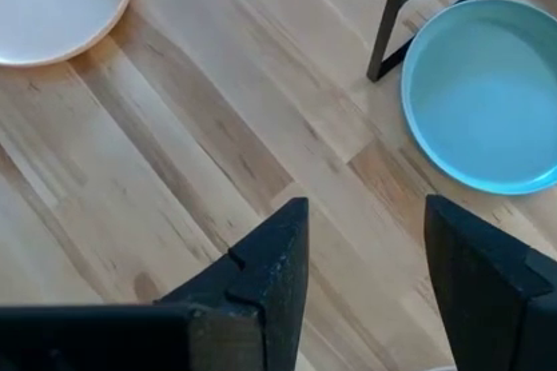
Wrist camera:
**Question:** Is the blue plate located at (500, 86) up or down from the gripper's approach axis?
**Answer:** down

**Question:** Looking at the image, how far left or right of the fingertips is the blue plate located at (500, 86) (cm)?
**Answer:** right: 15.2

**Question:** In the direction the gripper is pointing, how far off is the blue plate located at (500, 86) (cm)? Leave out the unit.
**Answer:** 30.9

